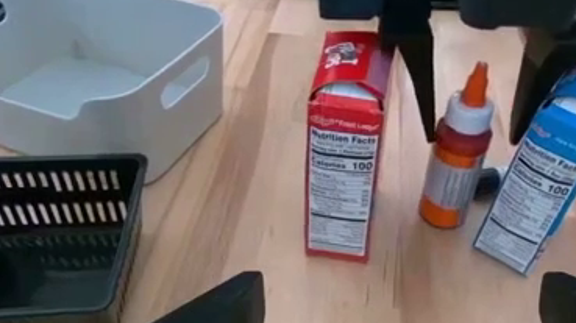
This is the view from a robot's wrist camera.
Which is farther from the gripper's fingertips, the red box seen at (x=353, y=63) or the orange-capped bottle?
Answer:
the orange-capped bottle
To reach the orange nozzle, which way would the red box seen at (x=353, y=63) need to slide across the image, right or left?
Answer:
right
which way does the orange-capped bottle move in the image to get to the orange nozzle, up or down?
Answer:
up
